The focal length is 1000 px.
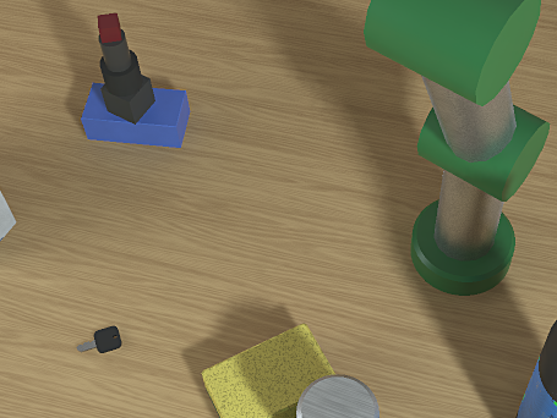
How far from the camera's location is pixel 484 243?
0.938 meters

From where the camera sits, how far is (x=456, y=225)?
0.913 m

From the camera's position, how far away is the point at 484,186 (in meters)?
0.826

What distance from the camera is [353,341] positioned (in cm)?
95.5

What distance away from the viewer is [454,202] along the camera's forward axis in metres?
0.887

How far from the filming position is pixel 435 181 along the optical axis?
1.053 meters

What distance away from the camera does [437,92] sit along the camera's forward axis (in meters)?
0.683
